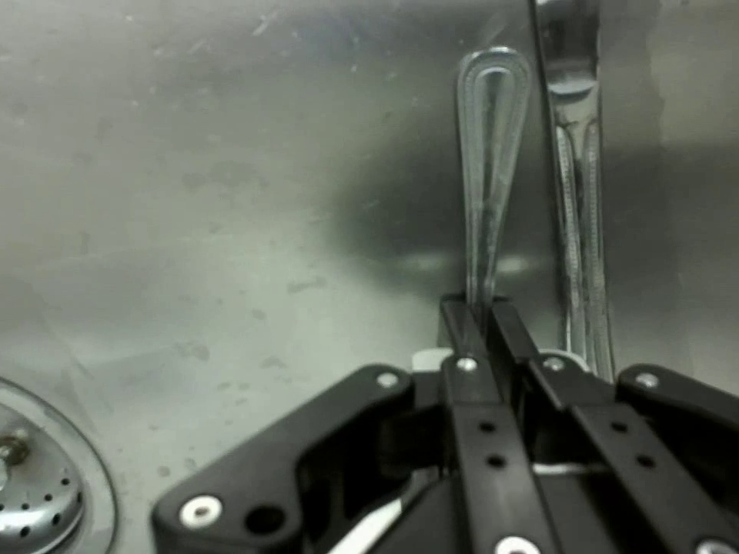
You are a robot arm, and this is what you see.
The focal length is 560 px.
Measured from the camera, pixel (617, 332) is 17.6 cm away.
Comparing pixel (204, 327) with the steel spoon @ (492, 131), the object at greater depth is pixel (204, 327).
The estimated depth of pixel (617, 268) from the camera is 16.9 cm.
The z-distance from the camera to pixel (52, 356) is 18.8 cm.
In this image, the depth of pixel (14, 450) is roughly 22.0 cm.
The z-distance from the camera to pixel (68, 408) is 19.5 cm.
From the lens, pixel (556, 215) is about 16.3 cm away.
